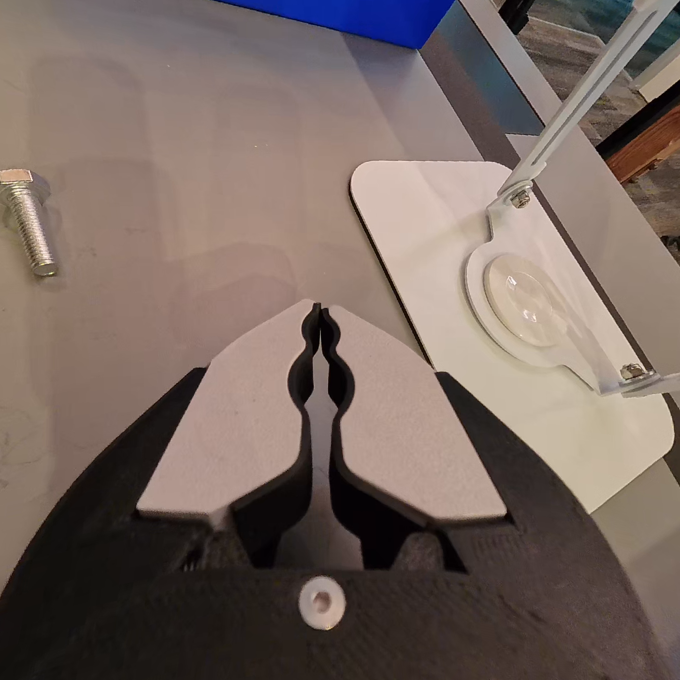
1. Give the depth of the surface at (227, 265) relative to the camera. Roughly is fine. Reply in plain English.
The surface at (227, 265) sits about 7 in away.
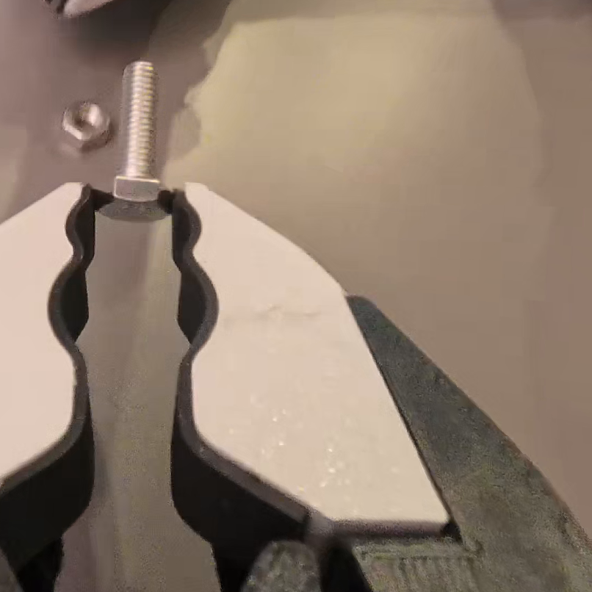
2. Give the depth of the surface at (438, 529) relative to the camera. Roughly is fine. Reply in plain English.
The surface at (438, 529) sits about 3 in away.
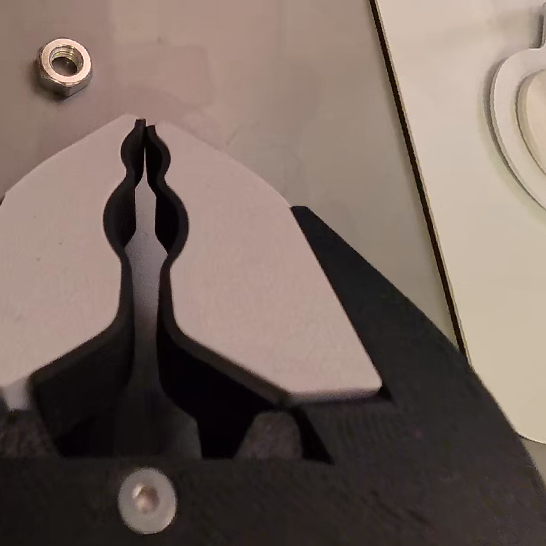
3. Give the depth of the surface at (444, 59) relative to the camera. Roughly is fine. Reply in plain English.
The surface at (444, 59) sits about 9 in away.
